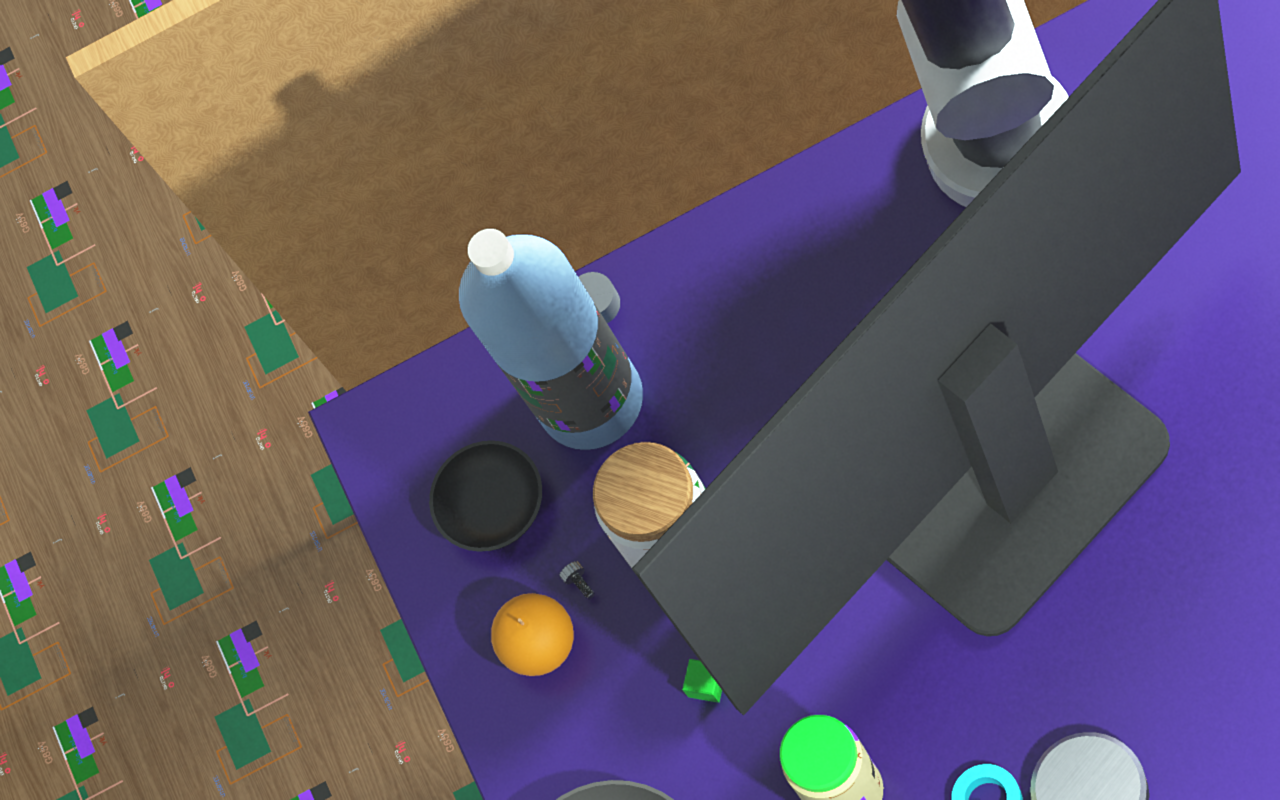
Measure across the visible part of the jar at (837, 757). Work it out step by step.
Real size ≈ 6.6 cm
Endpoints: (780, 757), (869, 757)
Apparent size = 869 - 780 = 89 px
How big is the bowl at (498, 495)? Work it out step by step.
Real size ≈ 9.0 cm
Endpoints: (430, 495), (541, 495)
Apparent size = 541 - 430 = 111 px
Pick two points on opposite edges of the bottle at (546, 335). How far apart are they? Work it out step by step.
Real size ≈ 8.5 cm
Endpoints: (500, 367), (594, 304)
Apparent size = √((594 - 500)² + (367 - 304)²) = 113 px
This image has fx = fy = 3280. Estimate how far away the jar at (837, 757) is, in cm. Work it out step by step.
Distance from the camera = focal length · real size / apparent size = 3280 · 6.6 / 89 = 243.2 cm
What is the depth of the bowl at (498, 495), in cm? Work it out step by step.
Distance from the camera = focal length · real size / apparent size = 3280 · 9.0 / 111 = 265.9 cm
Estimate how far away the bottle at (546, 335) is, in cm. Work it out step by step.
Distance from the camera = focal length · real size / apparent size = 3280 · 8.5 / 113 = 246.7 cm
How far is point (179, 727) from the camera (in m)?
3.330
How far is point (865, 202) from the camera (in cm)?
265.3
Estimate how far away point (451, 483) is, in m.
2.635
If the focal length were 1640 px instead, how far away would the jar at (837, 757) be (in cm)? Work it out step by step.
Distance from the camera = focal length · real size / apparent size = 1640 · 6.6 / 89 = 121.6 cm
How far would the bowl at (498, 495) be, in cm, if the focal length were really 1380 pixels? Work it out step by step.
Distance from the camera = focal length · real size / apparent size = 1380 · 9.0 / 111 = 111.9 cm
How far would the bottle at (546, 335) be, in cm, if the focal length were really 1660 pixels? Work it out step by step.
Distance from the camera = focal length · real size / apparent size = 1660 · 8.5 / 113 = 124.9 cm
